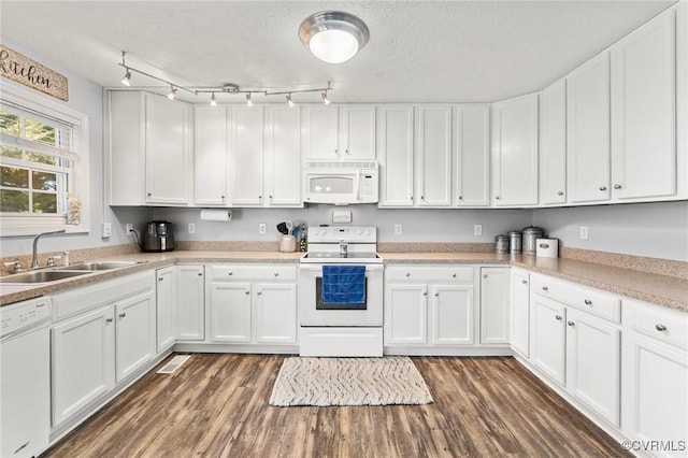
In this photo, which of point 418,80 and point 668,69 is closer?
point 668,69

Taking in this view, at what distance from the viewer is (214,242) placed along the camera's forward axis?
139 inches

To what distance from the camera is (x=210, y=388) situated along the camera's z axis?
237cm

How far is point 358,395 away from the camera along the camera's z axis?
2.27 metres

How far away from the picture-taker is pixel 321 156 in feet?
10.5

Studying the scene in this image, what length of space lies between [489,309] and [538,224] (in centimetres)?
120

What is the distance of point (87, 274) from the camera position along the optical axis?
2.01 meters

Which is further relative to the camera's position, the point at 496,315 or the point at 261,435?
the point at 496,315

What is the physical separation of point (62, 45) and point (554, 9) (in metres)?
3.17

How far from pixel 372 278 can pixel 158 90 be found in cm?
267

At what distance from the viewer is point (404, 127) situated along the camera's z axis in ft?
10.4

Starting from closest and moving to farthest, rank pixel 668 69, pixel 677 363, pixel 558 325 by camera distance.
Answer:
pixel 677 363 < pixel 668 69 < pixel 558 325

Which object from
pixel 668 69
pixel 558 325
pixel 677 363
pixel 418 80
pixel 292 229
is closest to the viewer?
pixel 677 363

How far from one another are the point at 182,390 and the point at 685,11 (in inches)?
154

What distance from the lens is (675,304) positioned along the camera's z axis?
140 cm

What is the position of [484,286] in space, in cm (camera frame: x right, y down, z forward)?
(131, 54, 289)

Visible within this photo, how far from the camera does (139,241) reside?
10.8ft

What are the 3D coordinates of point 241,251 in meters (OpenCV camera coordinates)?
(-1.16, 0.25, 3.51)

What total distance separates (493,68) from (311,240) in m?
2.26

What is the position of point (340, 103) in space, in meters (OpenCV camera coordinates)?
(-0.04, -1.28, 3.18)

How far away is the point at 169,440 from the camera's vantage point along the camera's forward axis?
1824 millimetres

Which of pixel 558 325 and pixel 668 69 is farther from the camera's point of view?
pixel 558 325

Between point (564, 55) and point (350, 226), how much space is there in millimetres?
2308
